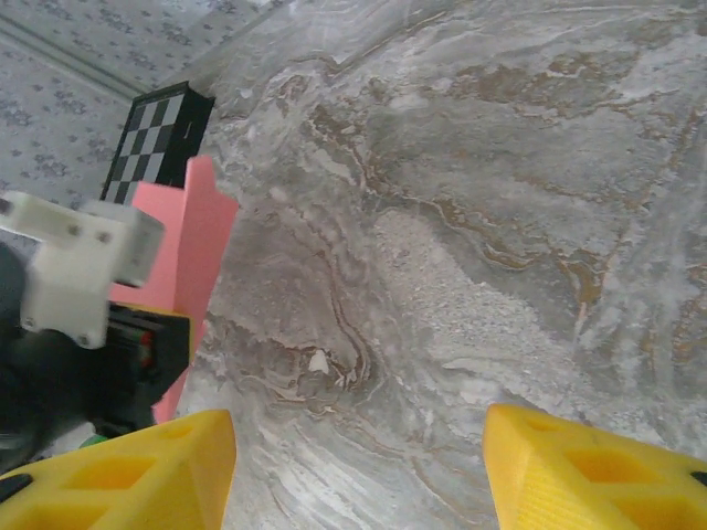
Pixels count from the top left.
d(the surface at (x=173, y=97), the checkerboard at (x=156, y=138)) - 2.3 inches
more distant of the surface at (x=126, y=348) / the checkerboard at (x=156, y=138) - The checkerboard at (x=156, y=138)
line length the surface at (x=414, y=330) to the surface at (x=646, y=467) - 8.9 inches
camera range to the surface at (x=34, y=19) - 25.5 inches
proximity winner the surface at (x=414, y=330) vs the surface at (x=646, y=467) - The surface at (x=646, y=467)
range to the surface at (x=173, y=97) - 22.3 inches
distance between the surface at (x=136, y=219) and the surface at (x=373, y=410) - 7.6 inches
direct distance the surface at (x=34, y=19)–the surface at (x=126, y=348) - 27.4 inches
